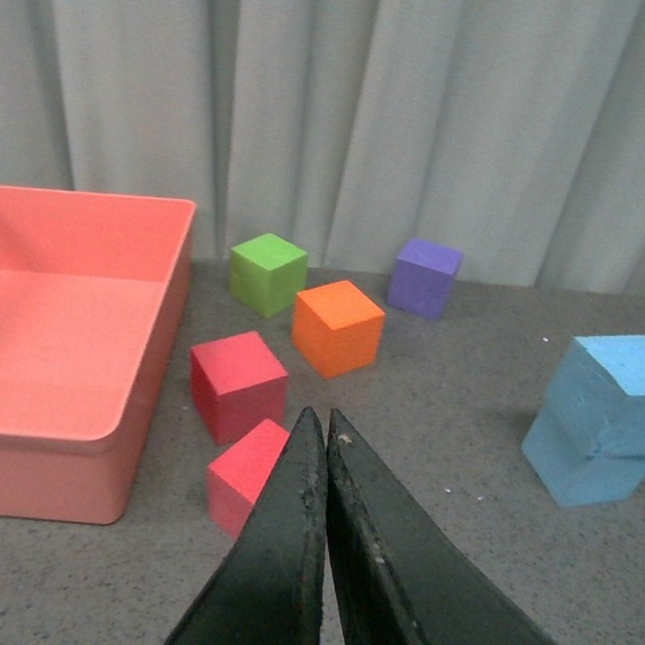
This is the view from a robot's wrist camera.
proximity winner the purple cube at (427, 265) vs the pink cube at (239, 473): the pink cube
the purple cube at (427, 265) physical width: 6.2 cm
